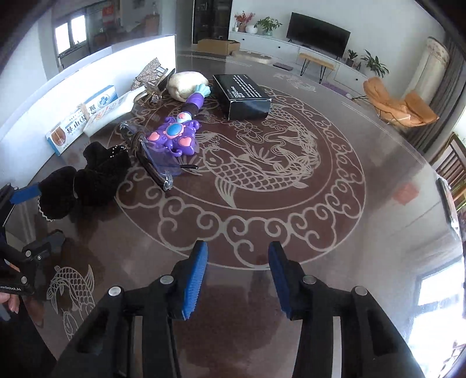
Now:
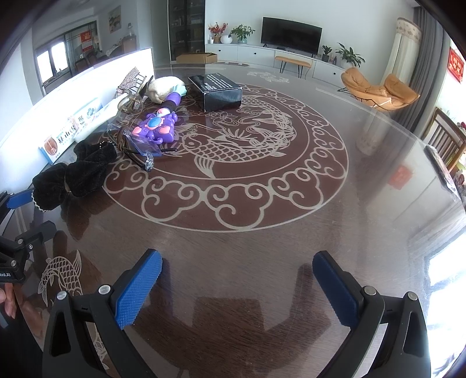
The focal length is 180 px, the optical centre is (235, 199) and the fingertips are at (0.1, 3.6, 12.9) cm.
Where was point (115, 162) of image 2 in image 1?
[128, 169]
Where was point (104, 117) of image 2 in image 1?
[118, 112]
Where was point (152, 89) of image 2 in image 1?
[173, 85]
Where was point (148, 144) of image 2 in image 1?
[165, 154]
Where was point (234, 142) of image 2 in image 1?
[258, 165]
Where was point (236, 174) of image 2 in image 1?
[258, 206]
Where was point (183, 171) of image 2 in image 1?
[202, 195]
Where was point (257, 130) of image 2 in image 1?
[282, 152]
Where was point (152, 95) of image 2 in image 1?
[172, 91]
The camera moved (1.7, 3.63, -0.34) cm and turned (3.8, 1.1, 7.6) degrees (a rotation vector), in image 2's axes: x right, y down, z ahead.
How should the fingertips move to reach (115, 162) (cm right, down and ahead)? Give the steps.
Same point in image 1: (128, 169)
Lens distortion: too large to triangulate
Estimated depth ~ 16.8 cm
Right of the camera ~ -13.8 cm
Down from the camera ~ -4.3 cm
From the fingertips = (right, down, depth) - fingertips = (-13.8, -4.3, 16.8) - (0.1, 3.6, 12.9) = (-13.9, -7.9, 3.9) cm
Between the fingers? no
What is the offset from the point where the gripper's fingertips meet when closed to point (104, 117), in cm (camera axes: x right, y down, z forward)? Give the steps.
Same point in image 1: (118, 112)
Lens distortion: too large to triangulate
Estimated depth ~ 18.2 cm
Right of the camera ~ -18.5 cm
Down from the camera ~ -11.6 cm
From the fingertips = (right, down, depth) - fingertips = (-18.5, -11.6, 18.2) - (0.1, 3.6, 12.9) = (-18.6, -15.2, 5.3) cm
Between the fingers? no
